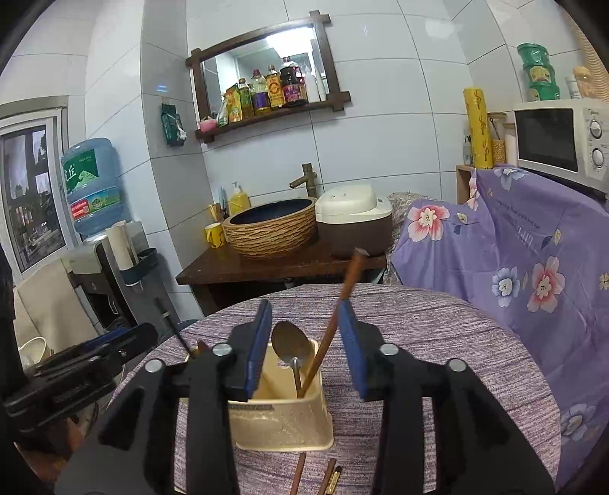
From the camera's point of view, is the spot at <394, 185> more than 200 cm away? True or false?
False.
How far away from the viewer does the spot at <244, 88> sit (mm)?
About 886 mm.
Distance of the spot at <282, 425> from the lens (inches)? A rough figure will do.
About 7 in.
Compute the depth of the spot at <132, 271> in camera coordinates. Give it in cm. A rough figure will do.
I'd say 70 cm.
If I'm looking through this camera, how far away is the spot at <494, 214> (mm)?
I'd estimate 672 mm.
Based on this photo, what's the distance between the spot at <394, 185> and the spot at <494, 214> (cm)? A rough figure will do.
Looks like 51 cm.
